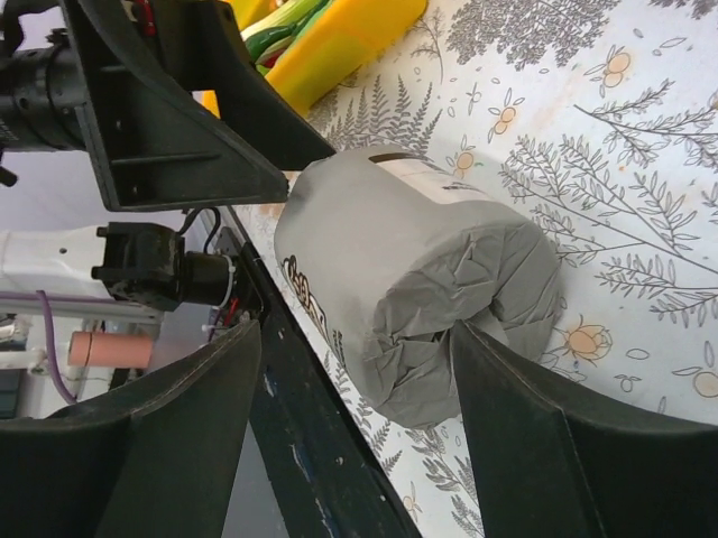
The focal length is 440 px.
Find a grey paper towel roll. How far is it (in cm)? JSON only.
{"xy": [393, 249], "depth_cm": 16.4}
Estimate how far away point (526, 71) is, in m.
0.250
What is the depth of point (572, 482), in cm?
6.6
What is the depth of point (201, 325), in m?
0.636
